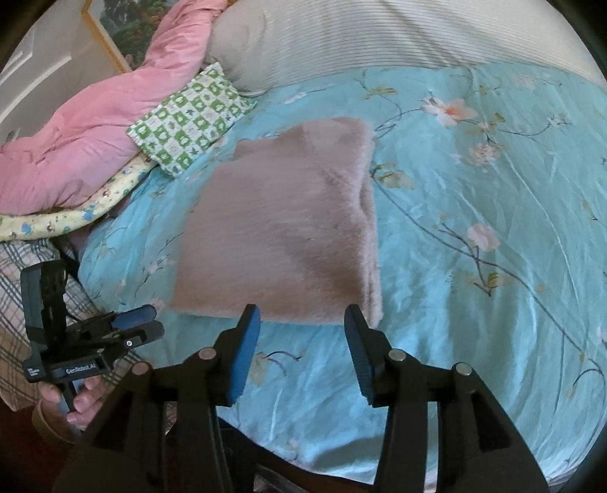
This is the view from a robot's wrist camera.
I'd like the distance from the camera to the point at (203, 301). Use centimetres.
Close to 21.3 centimetres.
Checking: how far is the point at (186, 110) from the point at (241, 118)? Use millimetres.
That's roughly 166 millimetres.
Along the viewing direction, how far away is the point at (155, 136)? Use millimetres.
Estimated at 472 millimetres.
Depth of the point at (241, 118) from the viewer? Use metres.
Maybe 0.600 metres.
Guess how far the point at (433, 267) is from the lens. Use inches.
That's 7.1 inches.
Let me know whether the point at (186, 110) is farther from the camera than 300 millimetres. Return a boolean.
True
